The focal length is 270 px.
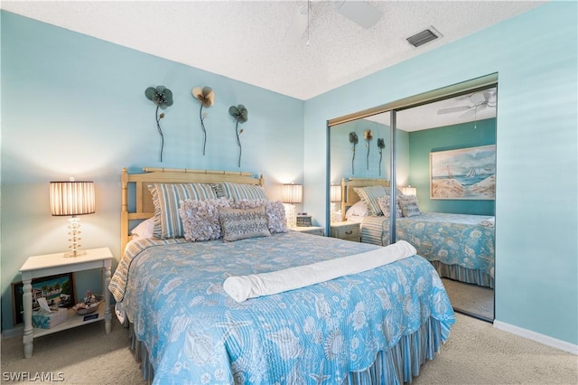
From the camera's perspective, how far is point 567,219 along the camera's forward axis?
195cm

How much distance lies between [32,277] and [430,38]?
3710 millimetres

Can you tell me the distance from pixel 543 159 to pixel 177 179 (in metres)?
3.23

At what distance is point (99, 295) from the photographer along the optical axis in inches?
97.3

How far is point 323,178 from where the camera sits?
3.90m

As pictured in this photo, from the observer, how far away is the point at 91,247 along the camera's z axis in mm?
2461

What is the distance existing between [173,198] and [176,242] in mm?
457

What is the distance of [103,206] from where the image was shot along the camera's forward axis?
2537mm

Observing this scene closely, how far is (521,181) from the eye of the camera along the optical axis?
2143 millimetres

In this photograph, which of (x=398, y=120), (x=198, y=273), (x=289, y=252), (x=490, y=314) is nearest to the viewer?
(x=198, y=273)

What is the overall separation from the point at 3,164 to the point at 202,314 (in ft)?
7.59

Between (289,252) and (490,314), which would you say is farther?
(490,314)

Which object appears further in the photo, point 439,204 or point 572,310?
point 439,204

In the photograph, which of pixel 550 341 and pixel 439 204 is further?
pixel 439 204

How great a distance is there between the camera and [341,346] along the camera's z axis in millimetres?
1206

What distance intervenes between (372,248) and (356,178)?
1.65 metres

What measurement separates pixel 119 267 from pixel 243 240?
1008 millimetres

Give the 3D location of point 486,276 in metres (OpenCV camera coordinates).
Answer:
(1.77, 0.75, 2.42)

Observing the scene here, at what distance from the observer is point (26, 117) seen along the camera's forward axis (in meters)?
2.21

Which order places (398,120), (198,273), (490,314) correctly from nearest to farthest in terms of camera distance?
(198,273) → (490,314) → (398,120)

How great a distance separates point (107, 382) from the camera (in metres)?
1.61

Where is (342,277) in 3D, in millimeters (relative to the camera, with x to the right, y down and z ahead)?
(276, 438, 1386)

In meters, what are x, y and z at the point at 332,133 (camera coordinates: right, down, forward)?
(0.63, -0.85, 3.86)
